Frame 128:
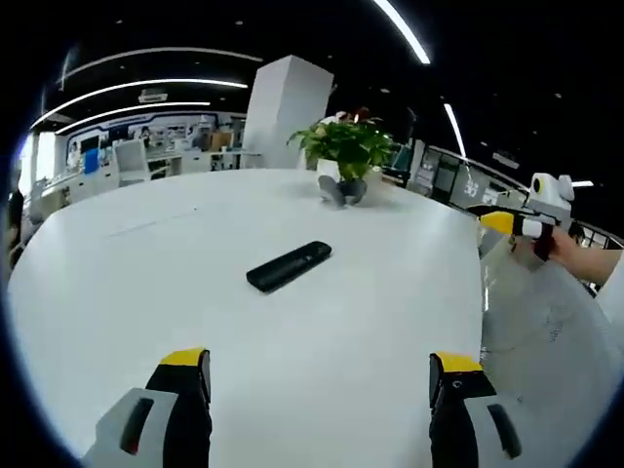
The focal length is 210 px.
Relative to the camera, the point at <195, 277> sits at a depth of 223 millimetres.
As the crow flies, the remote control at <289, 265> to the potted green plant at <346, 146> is 511 millimetres.
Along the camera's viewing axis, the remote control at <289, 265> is 269 millimetres out.
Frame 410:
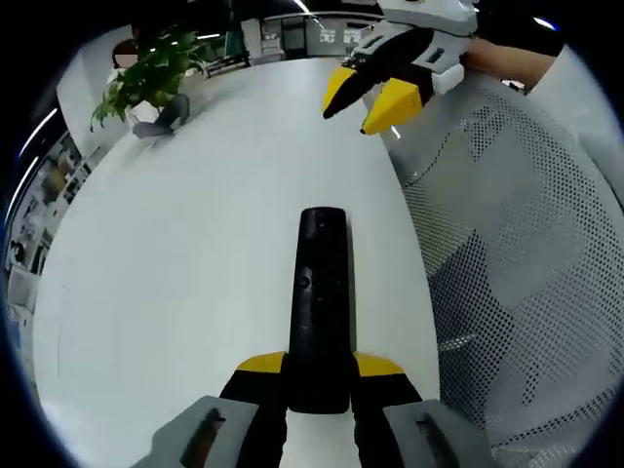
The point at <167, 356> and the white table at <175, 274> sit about 75 millimetres from each other.
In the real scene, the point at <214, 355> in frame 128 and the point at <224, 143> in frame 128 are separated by 2928 millimetres, point to point.
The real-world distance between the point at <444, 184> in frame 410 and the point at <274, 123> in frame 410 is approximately 273 millimetres.
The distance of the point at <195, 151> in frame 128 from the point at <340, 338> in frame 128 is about 2724 millimetres.
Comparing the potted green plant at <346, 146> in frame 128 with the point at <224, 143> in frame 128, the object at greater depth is the point at <224, 143> in frame 128.
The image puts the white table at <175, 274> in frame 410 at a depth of 153 millimetres.
